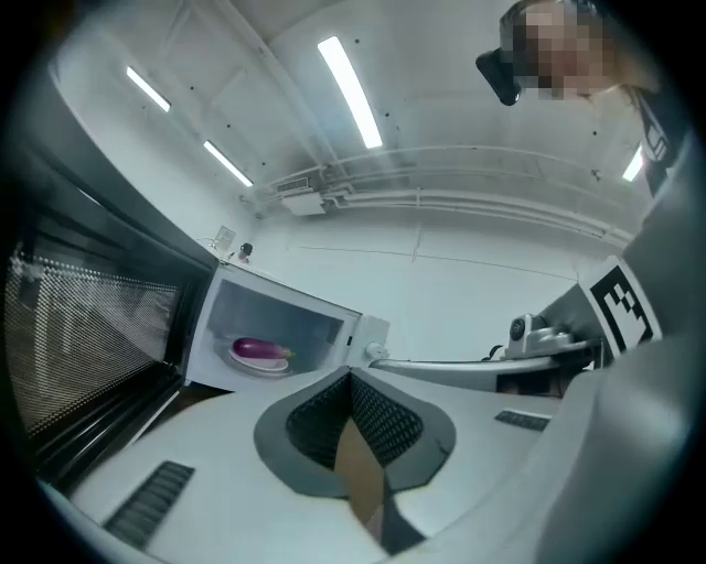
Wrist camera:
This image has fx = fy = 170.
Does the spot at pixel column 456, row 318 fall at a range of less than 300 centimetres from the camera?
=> yes
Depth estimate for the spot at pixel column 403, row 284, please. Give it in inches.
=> 84.0 inches
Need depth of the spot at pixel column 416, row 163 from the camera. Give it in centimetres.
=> 213.5 centimetres
